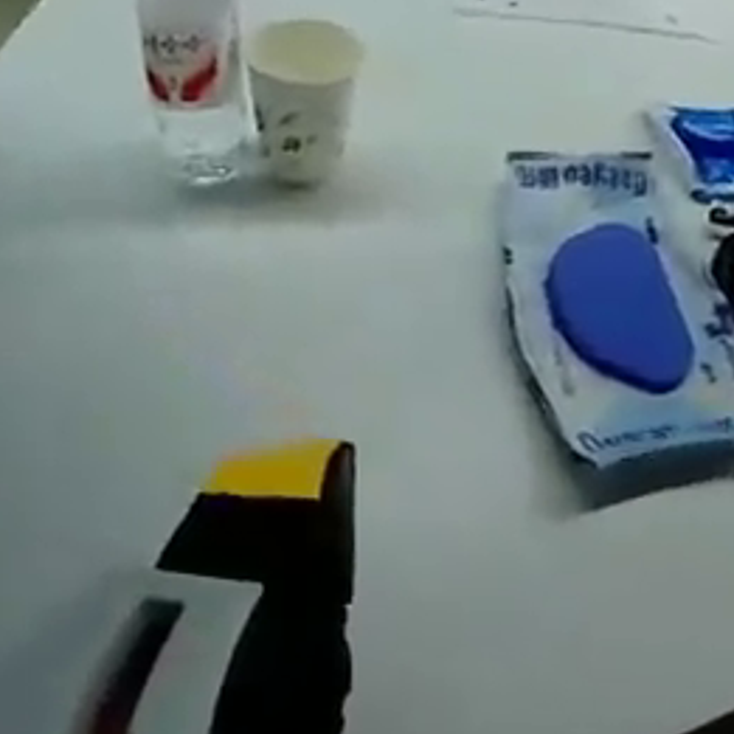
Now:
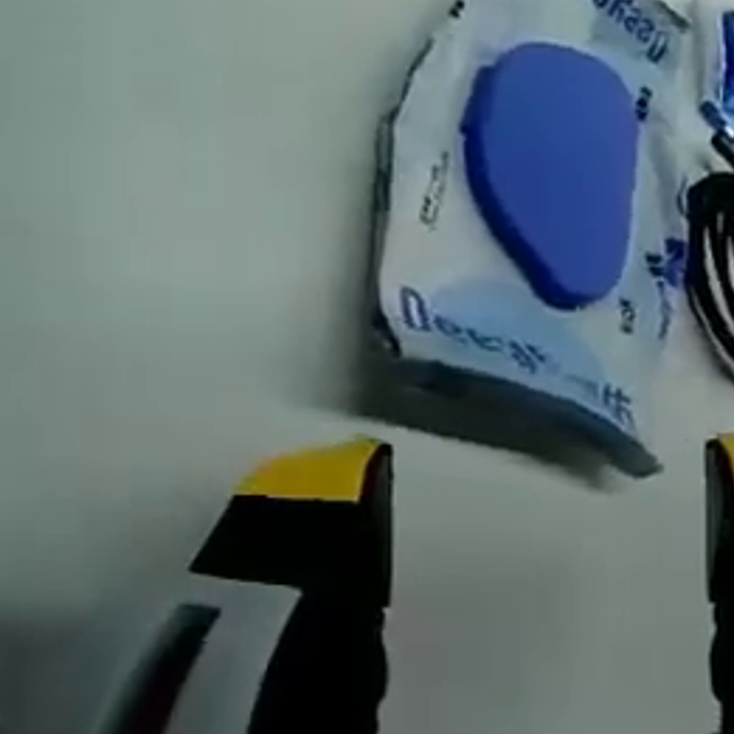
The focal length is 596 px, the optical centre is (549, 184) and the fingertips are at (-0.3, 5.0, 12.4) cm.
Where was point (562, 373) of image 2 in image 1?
[684, 429]
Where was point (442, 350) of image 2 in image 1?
[617, 453]
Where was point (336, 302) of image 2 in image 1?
[544, 462]
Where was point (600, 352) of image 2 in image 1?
[702, 404]
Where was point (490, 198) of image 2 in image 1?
[594, 357]
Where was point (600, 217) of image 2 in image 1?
[662, 324]
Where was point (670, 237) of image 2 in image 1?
[714, 305]
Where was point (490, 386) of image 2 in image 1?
[652, 457]
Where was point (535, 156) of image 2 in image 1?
[605, 313]
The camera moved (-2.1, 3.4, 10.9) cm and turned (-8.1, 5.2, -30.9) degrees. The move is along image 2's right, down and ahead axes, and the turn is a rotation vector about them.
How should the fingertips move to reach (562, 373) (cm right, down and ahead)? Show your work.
Same point in image 1: (684, 429)
Lens distortion: noticeable, but triangulation still works here
Corrected for the turn = (684, 429) rotated by (8.1, -5.2, 30.9) degrees = (511, 356)
Disparity in x = 511 - 562 = -51 px
Pixels from centre = 511 - 549 = -38 px
Depth = (focal length * move right - pixels from centre * move ahead) / disparity = (596 * (-2.1) - (-38) * 10.9) / (-51) = (-1251.6 - (-414.2)) / (-51) = -837.4 / (-51) = 16.4 cm
Right of the camera ~ 0.4 cm
Down from the camera ~ 5.4 cm
Offset = (right, down, depth) - fingertips = (0.4, 5.4, 16.4) - (-0.3, 5.0, 12.4) = (0.7, 0.4, 4.0) cm
Is that point where the fingertips would close? no
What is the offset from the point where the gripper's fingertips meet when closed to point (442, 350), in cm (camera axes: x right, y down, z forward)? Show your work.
Same point in image 1: (617, 453)
Lens distortion: too large to triangulate
Estimated depth ~ 13.3 cm
Right of the camera = (x - centre x) * depth / focal length = (442 - 549) * 13.3 / 596 = -2.4 cm
Down from the camera = (y - centre y) * depth / focal length = (350 - 184) * 13.3 / 596 = 3.7 cm
Offset = (right, down, depth) - fingertips = (-2.4, 3.7, 13.3) - (-0.3, 5.0, 12.4) = (-2.1, -1.3, 0.9) cm
Is that point where the fingertips would close? maybe
